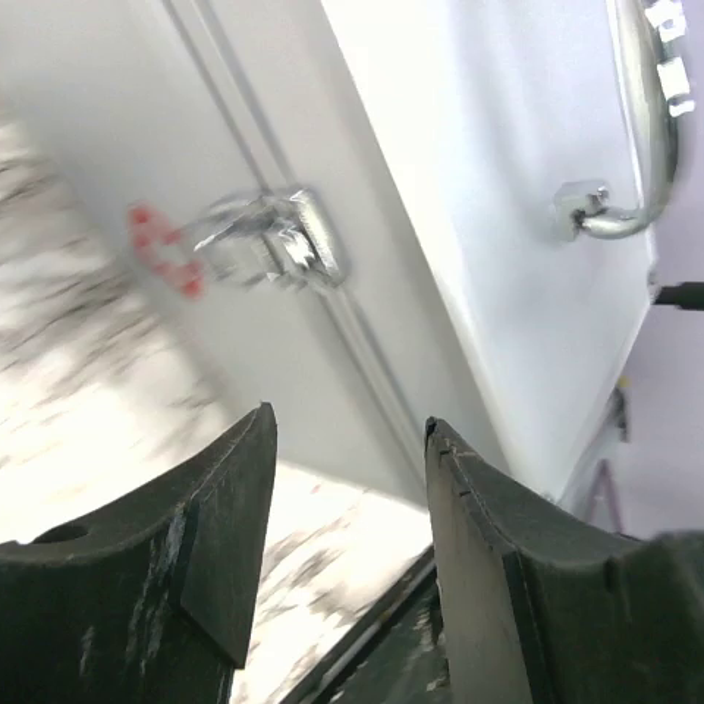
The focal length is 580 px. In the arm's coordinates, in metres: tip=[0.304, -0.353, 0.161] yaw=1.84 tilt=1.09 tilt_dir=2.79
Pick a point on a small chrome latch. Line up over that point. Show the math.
Small chrome latch: at (275, 238)
Spot straight below the gripper: (108, 387)
Error right in the picture: about -0.006 m (as if seen from straight overhead; perspective puts the point's pixel right of the landing spot)
Error up in the picture: about 0.050 m
Picture right, in the arm's axes = (cos(yaw), sin(yaw)) = (cos(1.84), sin(1.84)) = (-0.266, 0.964)
Picture up, in the arm's axes = (-sin(yaw), cos(yaw)) = (-0.964, -0.266)
Move = error right * picture right + error up * picture up = -0.006 * (-0.266, 0.964) + 0.050 * (-0.964, -0.266) = (-0.047, -0.019) m
Goal = tip + move = (0.304, -0.353) + (-0.047, -0.019) = (0.257, -0.372) m
Length of the move = sqrt((-0.047)^2 + (-0.019)^2) = 0.051 m
Lined up before the move (within 0.02 m)? 0.051 >= 0.02, so no
